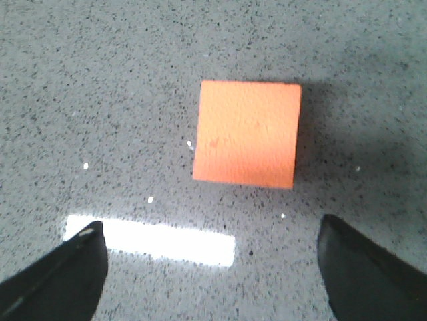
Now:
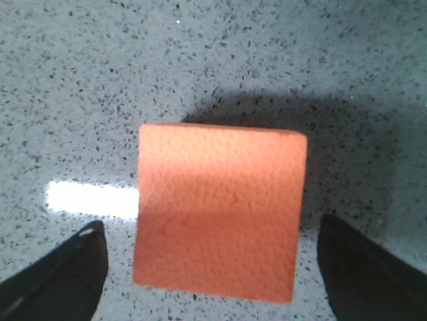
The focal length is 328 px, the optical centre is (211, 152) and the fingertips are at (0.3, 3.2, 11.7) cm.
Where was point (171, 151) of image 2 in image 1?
[219, 96]
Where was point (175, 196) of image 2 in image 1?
[221, 123]
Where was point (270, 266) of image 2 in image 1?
[279, 164]
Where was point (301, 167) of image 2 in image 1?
[298, 104]
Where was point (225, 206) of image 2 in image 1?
[251, 128]
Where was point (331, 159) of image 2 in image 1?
[322, 124]
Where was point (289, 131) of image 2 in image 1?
[290, 83]
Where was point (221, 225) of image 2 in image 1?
[248, 140]
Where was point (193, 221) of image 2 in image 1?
[232, 138]
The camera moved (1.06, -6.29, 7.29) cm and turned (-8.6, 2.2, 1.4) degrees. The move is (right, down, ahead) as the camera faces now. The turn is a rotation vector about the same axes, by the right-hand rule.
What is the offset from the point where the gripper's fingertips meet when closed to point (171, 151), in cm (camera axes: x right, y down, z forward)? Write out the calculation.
In image 1: (219, 96)
Lens distortion: small
Corrected for the turn = (219, 96) rotated by (8.6, -2.2, -1.4) degrees = (204, 44)
Shift in y = 44 - 151 = -107 px
Pixels from centre = 44 - 152 = -108 px
Depth = (focal length * move down - pixels from centre * move ahead) / shift = (328 * (-6.29) - (-108) * 7.29) / (-107) = (-2063.12 - (-787.32)) / (-107) = -1275.8 / (-107) = 11.9 cm
Right of the camera = (x - centre x) * depth / focal length = (171 - 211) * 11.9 / 328 = -1.5 cm
Down from the camera = (y - centre y) * depth / focal length = (151 - 152) * 11.9 / 328 = 0.0 cm
From the fingertips = (right, down, depth) - fingertips = (-1.5, 0.0, 11.9) - (0.3, 3.2, 11.7) = (-1.8, -3.2, 0.2) cm
Between the fingers? no
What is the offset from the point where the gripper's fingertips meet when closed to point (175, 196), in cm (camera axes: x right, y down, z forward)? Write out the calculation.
In image 1: (221, 123)
Lens distortion: small
Corrected for the turn = (221, 123) rotated by (8.6, -2.2, -1.4) degrees = (207, 72)
Shift in y = 72 - 196 = -124 px
Pixels from centre = 72 - 152 = -80 px
Depth = (focal length * move down - pixels from centre * move ahead) / shift = (328 * (-6.29) - (-80) * 7.29) / (-124) = (-2063.12 - (-583.2)) / (-124) = -1479.92 / (-124) = 11.9 cm
Right of the camera = (x - centre x) * depth / focal length = (175 - 211) * 11.9 / 328 = -1.3 cm
Down from the camera = (y - centre y) * depth / focal length = (196 - 152) * 11.9 / 328 = 1.6 cm
From the fingertips = (right, down, depth) - fingertips = (-1.3, 1.6, 11.9) - (0.3, 3.2, 11.7) = (-1.6, -1.6, 0.2) cm
Between the fingers? maybe
